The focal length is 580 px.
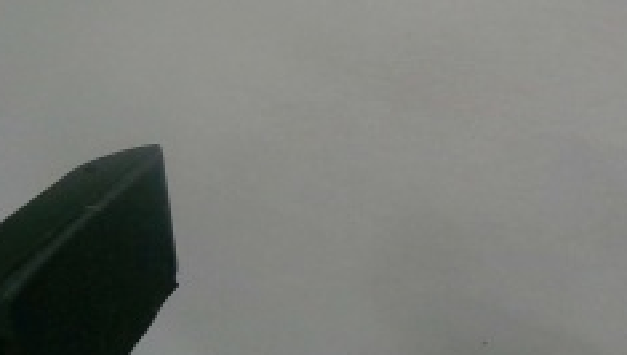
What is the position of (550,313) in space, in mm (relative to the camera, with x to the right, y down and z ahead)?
(62, 36, 146)

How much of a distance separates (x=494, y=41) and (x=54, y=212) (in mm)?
157

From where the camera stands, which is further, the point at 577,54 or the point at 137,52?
the point at 137,52

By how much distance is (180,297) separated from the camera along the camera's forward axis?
164 millimetres

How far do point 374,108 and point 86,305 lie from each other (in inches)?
4.95

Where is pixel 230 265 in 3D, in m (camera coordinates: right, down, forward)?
(-0.022, 0.024, 0.167)

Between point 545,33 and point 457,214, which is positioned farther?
point 545,33

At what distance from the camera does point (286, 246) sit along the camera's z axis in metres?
0.17

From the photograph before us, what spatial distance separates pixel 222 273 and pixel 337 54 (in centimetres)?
8.1

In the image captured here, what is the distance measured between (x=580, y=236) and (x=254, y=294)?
9.1cm

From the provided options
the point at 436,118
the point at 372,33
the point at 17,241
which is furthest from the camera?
the point at 372,33

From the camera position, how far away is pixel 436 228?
16.2 centimetres

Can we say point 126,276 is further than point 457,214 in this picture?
No

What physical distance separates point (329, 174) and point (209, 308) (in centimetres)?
4.9

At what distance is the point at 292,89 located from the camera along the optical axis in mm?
192

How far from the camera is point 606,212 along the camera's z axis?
0.16 meters

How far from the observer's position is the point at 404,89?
0.611ft

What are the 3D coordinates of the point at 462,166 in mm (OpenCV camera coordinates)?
(45, -3, 170)

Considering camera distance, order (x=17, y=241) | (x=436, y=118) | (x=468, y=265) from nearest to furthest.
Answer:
(x=17, y=241)
(x=468, y=265)
(x=436, y=118)

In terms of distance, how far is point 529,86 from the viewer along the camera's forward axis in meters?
0.18

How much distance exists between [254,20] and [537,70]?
0.10 m

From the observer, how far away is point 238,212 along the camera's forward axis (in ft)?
0.57

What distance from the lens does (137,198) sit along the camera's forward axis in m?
0.08
